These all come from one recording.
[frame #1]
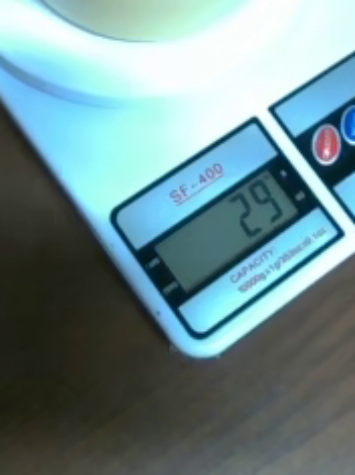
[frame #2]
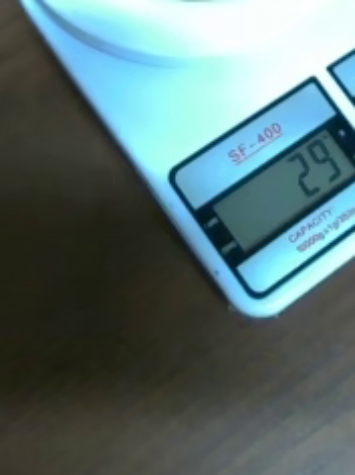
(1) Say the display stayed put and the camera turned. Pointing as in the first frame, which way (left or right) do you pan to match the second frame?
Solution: left
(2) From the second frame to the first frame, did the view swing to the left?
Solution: no
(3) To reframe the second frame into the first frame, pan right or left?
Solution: right
